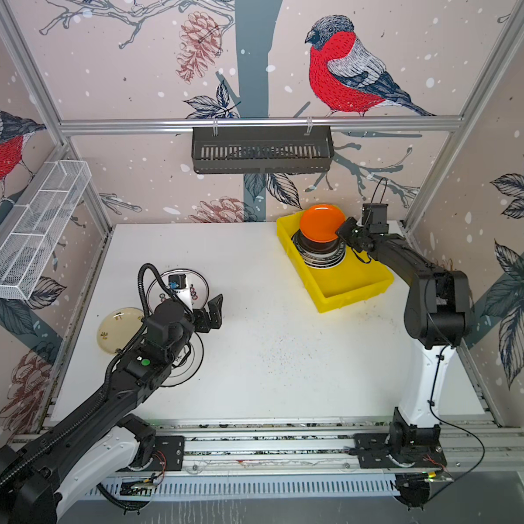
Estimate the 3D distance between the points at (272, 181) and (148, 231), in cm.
51.5
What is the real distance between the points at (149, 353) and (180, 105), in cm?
70.4
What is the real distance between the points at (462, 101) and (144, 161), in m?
1.003
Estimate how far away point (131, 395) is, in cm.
53.5
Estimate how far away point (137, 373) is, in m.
0.568
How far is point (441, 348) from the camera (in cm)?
58.3
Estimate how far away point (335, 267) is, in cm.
108.9
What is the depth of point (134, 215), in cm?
125.3
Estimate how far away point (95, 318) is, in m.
0.990
